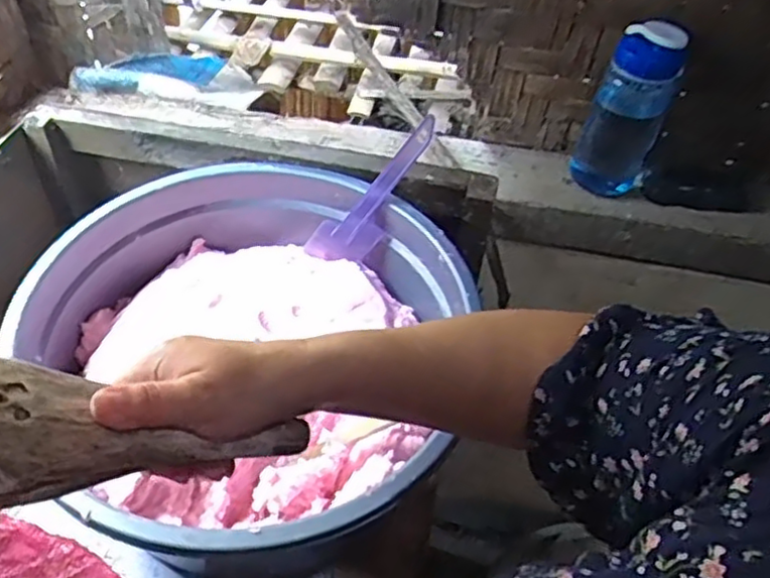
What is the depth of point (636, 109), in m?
0.728
